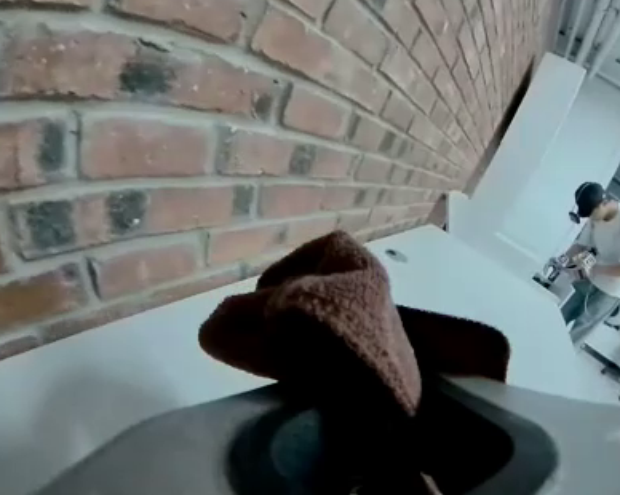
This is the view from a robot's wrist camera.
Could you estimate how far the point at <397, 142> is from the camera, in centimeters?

43.9 centimeters

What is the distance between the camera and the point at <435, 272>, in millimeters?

526 millimeters

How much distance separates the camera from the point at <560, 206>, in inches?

56.8 inches

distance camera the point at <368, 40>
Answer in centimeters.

24.9 centimeters

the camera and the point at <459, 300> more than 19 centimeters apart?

yes

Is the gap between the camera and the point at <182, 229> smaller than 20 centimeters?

no

